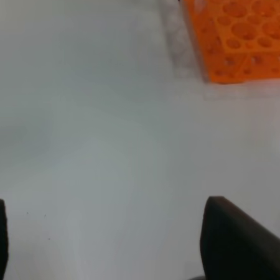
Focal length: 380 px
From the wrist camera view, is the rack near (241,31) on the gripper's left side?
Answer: no
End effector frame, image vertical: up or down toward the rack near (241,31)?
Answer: up
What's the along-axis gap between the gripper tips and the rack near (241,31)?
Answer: 33.3 centimeters
